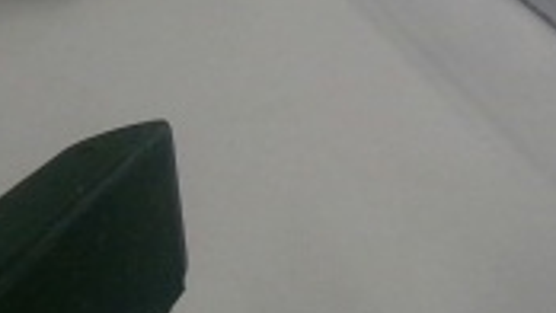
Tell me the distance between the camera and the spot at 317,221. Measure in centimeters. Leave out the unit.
17.4
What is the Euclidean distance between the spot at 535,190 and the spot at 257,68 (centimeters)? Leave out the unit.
9.9
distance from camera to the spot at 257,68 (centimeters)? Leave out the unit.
22.5
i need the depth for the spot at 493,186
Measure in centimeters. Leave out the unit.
16.8
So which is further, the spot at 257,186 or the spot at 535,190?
spot at 257,186
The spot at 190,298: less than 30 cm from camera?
Yep.
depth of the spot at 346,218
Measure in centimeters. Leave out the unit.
17.2
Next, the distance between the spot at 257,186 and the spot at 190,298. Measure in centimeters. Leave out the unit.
3.5
